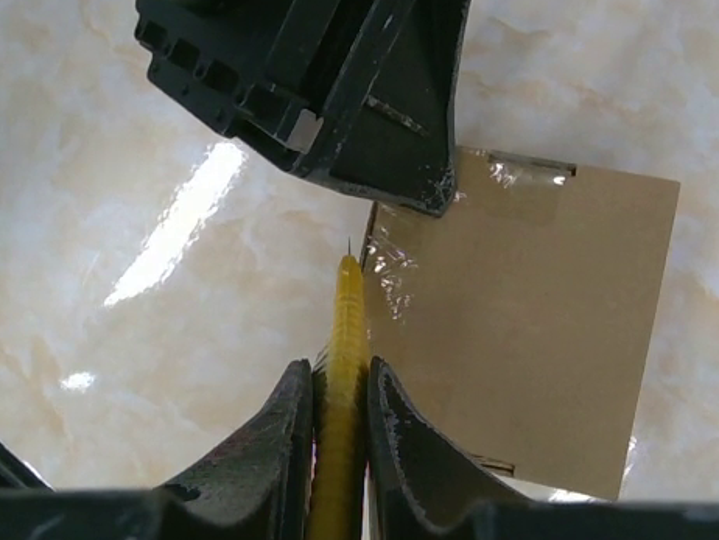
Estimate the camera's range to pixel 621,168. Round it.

27 centimeters

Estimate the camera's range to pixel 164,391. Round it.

29 centimeters

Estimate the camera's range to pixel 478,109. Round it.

28 centimeters

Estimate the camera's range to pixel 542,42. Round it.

28 centimeters

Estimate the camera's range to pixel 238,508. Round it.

7 centimeters

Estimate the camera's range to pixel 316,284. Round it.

28 centimeters

